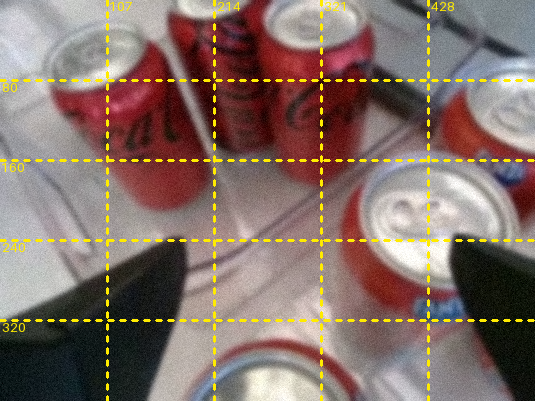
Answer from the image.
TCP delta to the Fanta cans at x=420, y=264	Right 3.6 cm / down 1.4 cm / forward 1.8 cm
